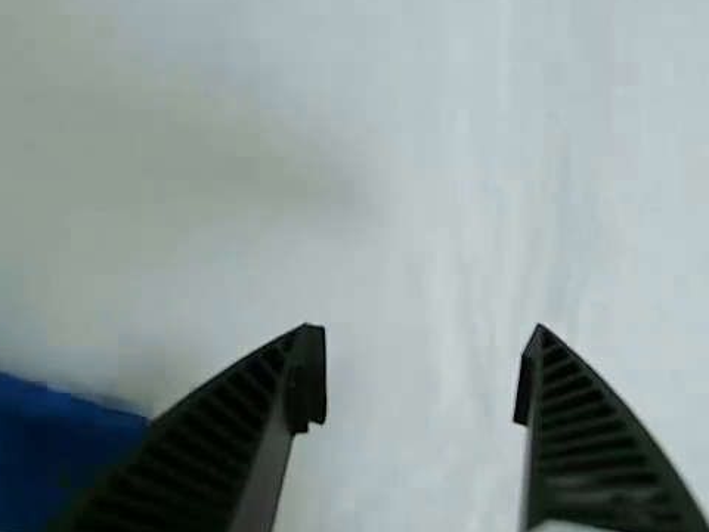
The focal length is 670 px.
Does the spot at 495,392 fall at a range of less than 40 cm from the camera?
yes
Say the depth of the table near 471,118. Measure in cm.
17.0
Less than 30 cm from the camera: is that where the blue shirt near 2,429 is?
yes
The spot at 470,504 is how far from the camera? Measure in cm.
19.1
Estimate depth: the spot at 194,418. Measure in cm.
10.4
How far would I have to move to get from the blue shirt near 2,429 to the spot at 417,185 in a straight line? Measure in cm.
13.4
